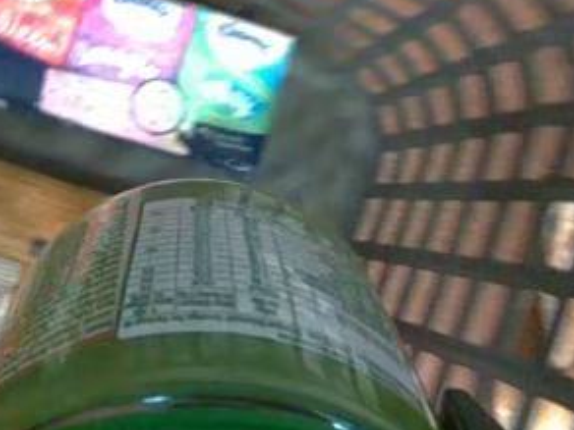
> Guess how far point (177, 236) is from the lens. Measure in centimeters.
9.0 cm
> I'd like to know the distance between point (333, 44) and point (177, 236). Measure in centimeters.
28.5 cm
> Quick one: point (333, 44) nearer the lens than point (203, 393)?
no
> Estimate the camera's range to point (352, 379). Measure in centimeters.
7.4 cm
